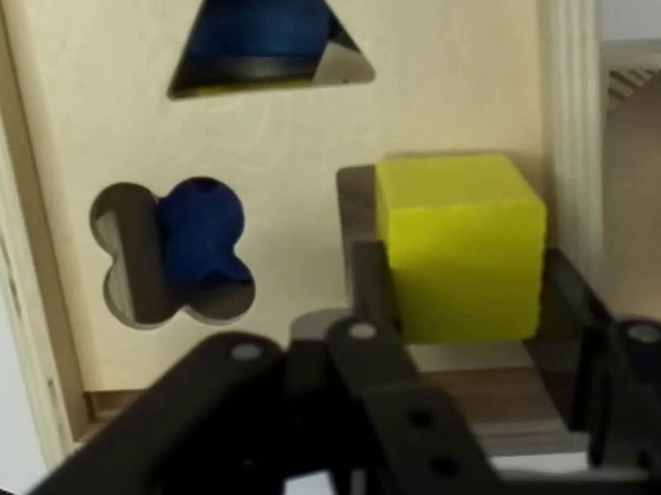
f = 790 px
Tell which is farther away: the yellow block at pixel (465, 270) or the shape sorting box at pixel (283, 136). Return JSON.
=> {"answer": "shape sorting box"}
